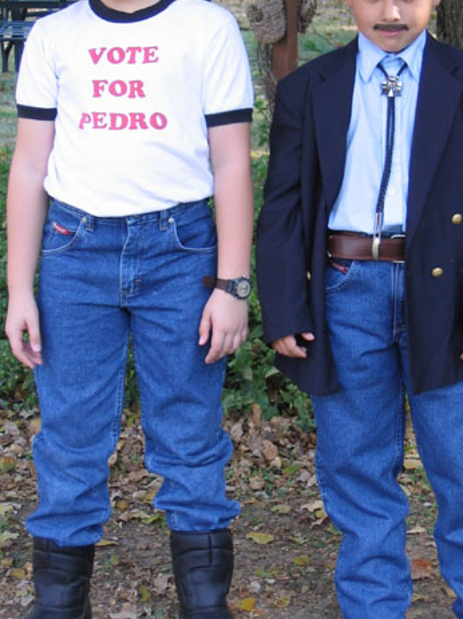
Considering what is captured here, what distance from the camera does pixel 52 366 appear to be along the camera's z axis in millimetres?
2551

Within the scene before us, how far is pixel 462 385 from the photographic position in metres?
2.49

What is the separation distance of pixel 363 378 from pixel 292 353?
18cm

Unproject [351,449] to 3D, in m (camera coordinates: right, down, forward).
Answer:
(0.28, 0.33, 2.58)

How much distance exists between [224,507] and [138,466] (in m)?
1.14

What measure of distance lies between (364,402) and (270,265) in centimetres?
39

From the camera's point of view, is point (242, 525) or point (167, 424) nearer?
point (167, 424)

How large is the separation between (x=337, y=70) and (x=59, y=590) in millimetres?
1388

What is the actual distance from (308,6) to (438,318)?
51.8 inches

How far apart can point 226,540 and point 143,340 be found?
0.54 m

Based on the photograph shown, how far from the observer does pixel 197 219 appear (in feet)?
8.15

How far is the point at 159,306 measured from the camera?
8.17 feet

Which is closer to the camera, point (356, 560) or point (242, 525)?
point (356, 560)

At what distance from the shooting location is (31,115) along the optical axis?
2482 millimetres

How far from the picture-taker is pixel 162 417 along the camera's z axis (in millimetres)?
2591

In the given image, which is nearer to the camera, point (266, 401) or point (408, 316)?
point (408, 316)

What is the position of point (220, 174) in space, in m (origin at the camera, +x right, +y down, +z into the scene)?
(-0.03, -0.30, 2.45)

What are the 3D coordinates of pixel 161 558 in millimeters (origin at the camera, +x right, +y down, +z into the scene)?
(-202, 714, 3210)

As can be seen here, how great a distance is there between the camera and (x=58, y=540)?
8.69 feet

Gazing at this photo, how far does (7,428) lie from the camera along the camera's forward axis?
13.2ft

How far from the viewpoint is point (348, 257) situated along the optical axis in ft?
8.05
